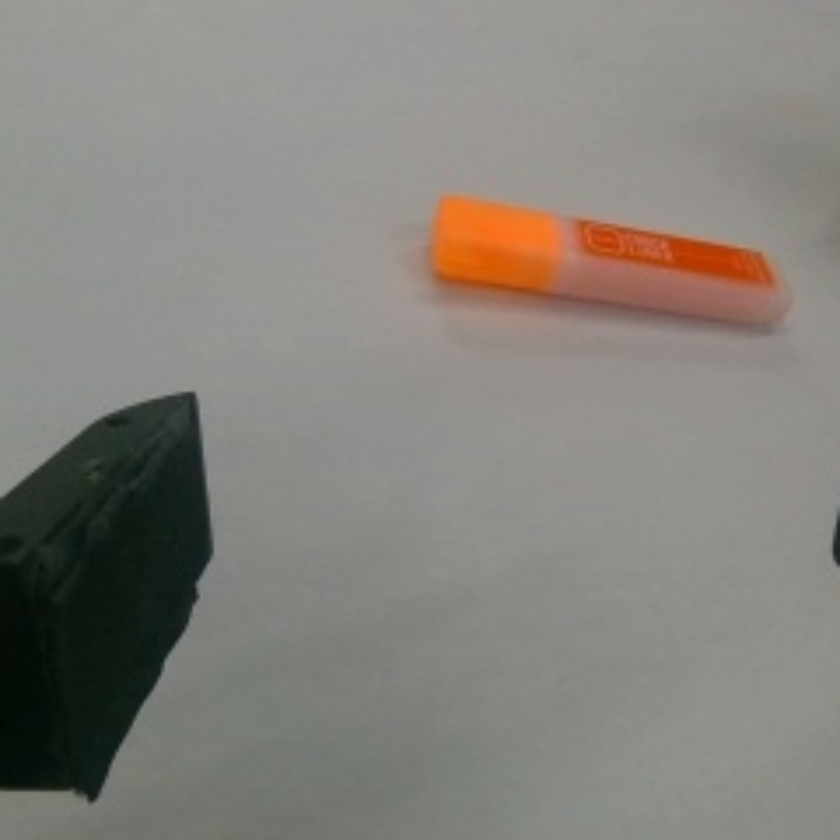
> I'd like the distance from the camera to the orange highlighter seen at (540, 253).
approximately 226 millimeters
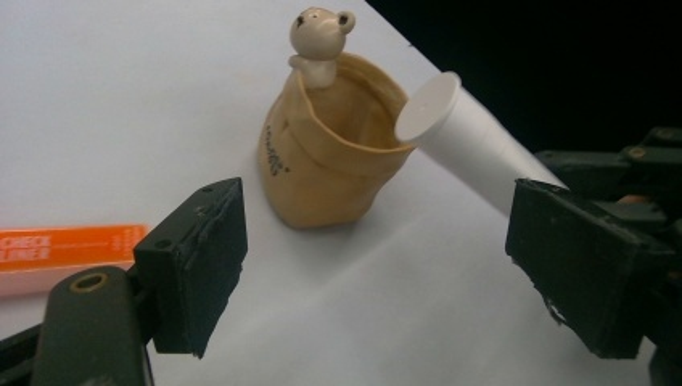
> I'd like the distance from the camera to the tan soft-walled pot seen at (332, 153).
approximately 158 millimeters
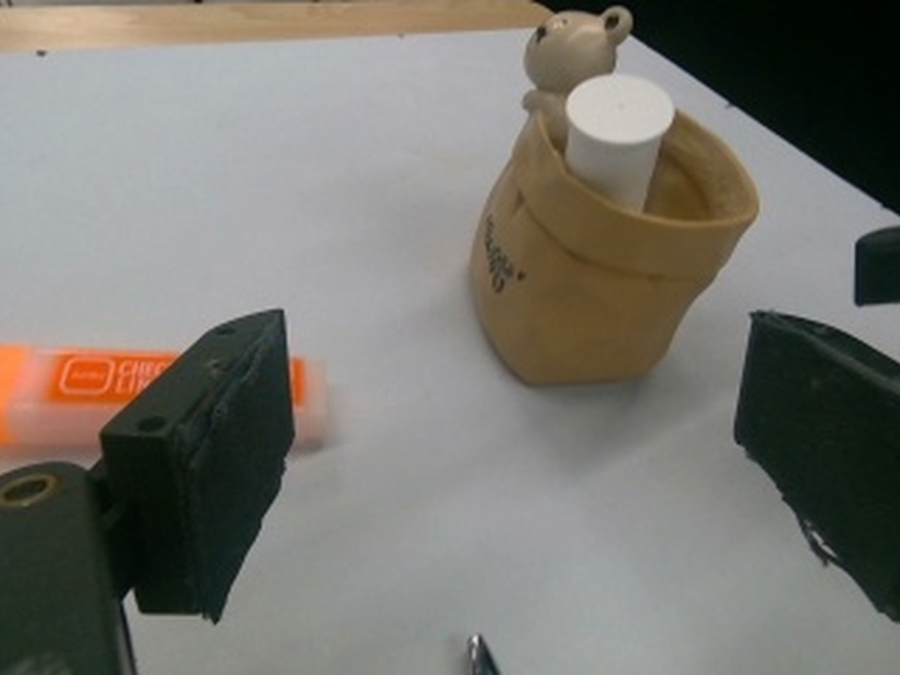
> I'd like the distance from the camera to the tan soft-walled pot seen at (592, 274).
approximately 173 millimeters
